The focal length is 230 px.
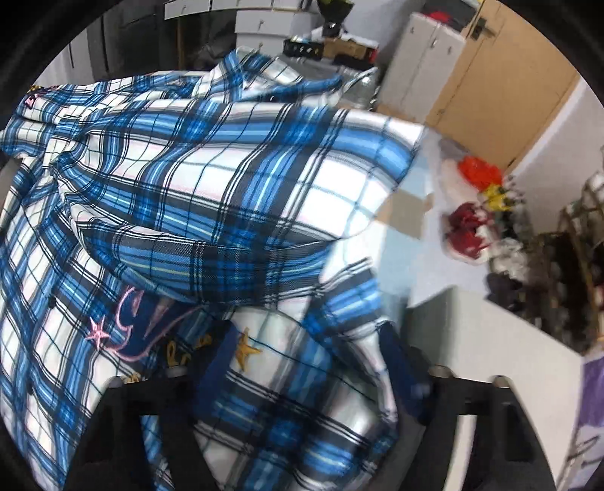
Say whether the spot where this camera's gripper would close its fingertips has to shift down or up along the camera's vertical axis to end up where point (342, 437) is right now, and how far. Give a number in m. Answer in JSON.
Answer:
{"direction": "down", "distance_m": 0.055}

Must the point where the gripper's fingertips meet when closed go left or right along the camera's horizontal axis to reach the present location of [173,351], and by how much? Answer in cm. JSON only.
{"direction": "left", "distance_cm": 7.8}

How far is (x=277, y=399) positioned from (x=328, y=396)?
0.027 metres

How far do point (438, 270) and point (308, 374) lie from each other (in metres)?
0.777

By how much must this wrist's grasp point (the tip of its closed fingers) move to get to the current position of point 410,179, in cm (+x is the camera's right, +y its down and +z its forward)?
(10.1, -11.8, 8.1)

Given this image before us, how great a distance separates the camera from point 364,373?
4.26 inches

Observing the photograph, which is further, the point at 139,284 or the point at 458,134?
the point at 458,134

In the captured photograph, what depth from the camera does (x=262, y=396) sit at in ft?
0.348

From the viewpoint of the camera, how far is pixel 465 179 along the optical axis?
3.499 feet

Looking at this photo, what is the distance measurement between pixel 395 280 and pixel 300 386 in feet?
0.310

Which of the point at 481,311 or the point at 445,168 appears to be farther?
the point at 445,168

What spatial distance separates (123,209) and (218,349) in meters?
0.150

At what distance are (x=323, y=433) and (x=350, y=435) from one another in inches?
0.59

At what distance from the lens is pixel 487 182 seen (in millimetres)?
969

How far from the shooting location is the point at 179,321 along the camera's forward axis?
0.386ft

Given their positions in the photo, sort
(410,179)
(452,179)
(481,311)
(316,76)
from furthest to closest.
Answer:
(452,179) → (316,76) → (410,179) → (481,311)

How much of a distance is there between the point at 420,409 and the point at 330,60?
1.104 metres

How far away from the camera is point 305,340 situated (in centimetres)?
12.4

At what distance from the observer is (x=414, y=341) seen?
12.7 cm

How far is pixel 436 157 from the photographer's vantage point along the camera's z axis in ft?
3.627

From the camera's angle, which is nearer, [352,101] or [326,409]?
[326,409]

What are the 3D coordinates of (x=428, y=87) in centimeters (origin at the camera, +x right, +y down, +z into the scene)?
(55.7, -81.0, 75.8)

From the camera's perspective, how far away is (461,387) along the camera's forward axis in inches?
2.36

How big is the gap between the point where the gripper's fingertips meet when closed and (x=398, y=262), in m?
0.079

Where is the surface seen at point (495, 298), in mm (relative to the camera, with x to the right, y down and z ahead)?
(673, 137, 641)

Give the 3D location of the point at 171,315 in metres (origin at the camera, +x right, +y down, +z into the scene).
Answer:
(-0.081, 0.032, 0.118)

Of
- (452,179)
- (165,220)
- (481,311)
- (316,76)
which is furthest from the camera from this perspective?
(452,179)
